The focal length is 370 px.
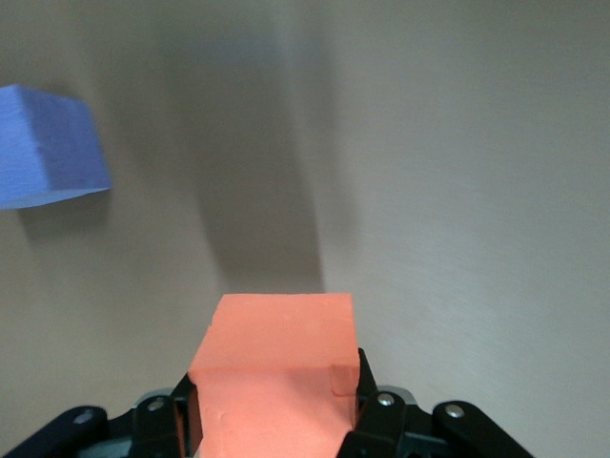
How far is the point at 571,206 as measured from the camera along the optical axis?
0.222 metres

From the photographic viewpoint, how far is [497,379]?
24.8 cm

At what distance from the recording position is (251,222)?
0.249 meters

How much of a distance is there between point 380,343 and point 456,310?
0.179ft

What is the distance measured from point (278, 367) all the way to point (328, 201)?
136mm

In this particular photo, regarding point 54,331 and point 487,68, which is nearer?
point 487,68

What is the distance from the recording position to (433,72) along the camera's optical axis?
21.9cm

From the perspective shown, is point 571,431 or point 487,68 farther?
point 571,431

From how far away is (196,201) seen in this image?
251 millimetres

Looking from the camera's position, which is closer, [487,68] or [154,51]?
[487,68]

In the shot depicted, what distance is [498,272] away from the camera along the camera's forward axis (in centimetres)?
23.5

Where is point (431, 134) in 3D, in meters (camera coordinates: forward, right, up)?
(0.225, 0.076, 0.059)

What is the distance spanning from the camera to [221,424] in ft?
0.414

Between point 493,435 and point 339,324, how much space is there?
65mm

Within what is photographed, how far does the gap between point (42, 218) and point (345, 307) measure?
24.0 cm

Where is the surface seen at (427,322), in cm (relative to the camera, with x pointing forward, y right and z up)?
(24.7, 8.1, -6.2)

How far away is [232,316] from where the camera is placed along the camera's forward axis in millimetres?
158
